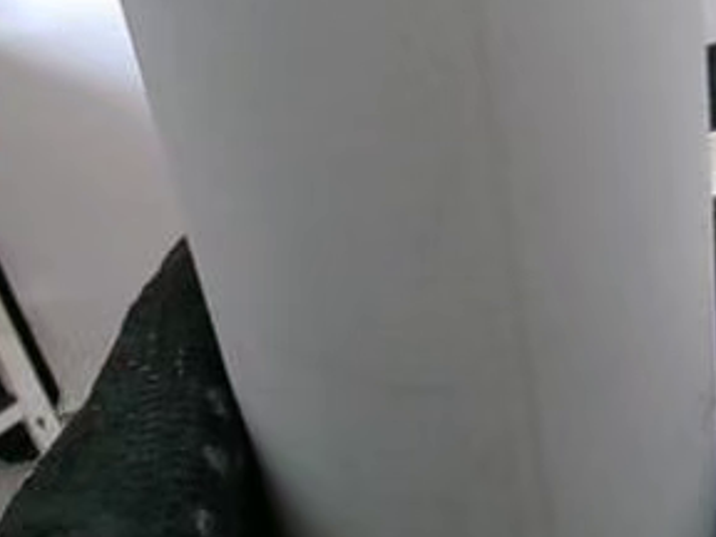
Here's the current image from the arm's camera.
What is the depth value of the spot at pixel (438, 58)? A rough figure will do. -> Close to 5 cm.
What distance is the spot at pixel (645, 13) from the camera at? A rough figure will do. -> Approximately 5 cm.
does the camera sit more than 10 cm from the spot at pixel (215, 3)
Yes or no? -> no
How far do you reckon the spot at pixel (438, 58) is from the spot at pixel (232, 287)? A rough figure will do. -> approx 2 cm
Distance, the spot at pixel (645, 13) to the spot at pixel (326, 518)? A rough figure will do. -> Somewhere around 4 cm.
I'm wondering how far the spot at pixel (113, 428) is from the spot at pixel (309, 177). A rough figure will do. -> About 2 cm, straight-line.
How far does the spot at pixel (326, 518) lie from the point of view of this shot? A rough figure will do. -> About 7 cm from the camera.
